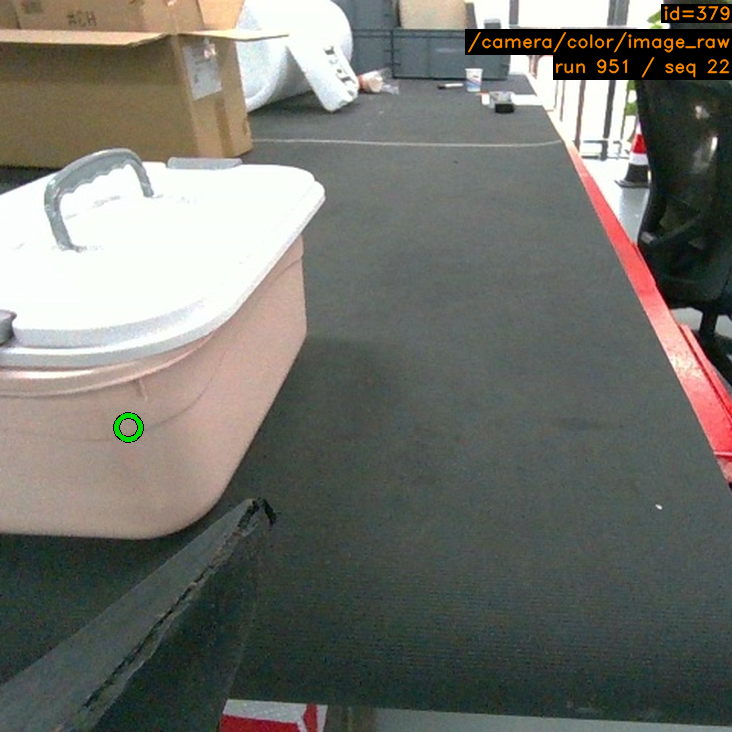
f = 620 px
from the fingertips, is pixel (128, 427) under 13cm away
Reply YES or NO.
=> NO
